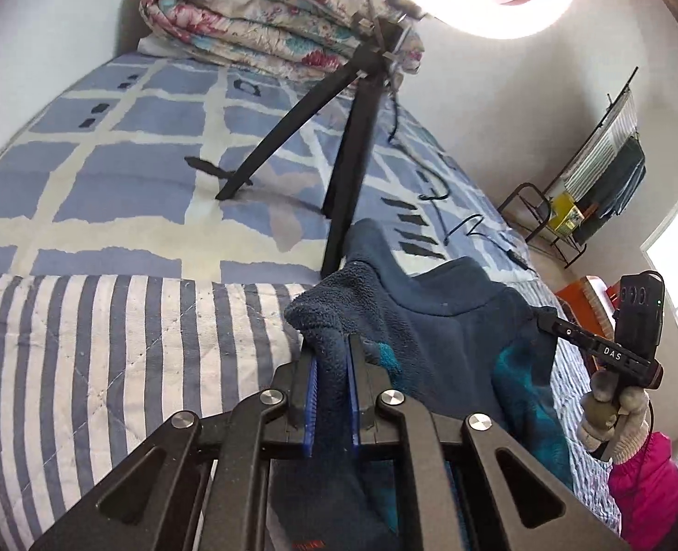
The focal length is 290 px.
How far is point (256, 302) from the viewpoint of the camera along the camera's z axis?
182 millimetres

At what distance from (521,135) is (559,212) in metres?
0.765

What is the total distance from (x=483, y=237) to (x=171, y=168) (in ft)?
1.692

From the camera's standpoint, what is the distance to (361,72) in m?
0.160

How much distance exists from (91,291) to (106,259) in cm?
3.0

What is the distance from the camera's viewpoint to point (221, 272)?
18.8cm

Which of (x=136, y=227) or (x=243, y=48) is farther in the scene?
(x=243, y=48)

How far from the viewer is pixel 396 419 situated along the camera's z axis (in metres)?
0.071

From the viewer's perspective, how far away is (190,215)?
20.4 centimetres

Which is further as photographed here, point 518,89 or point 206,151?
point 518,89

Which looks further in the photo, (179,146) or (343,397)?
(179,146)

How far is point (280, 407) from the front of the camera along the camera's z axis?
7.2cm

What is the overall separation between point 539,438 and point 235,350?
252 mm

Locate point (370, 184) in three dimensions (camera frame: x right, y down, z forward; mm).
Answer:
(47, -133, 401)

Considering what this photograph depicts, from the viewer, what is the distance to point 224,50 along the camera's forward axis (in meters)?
0.460

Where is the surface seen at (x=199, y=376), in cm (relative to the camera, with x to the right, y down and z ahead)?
(-7.6, 5.6, 13.6)

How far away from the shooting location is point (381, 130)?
2.048 ft
